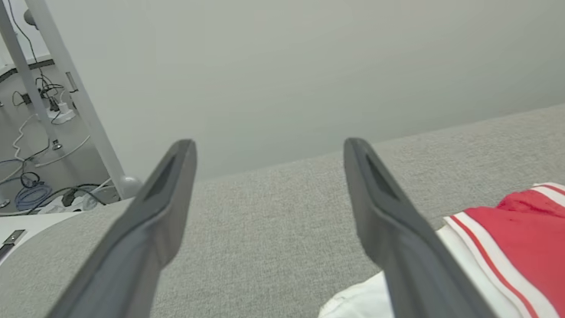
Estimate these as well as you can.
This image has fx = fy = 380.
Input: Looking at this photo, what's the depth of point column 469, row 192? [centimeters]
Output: 31.4 centimeters
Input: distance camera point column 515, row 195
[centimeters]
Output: 28.7 centimeters
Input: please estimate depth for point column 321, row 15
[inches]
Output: 21.3 inches
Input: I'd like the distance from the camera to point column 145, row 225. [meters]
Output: 0.075 meters
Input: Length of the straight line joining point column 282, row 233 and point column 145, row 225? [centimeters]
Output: 24.4 centimeters
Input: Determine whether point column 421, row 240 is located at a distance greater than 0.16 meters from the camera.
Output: Nope
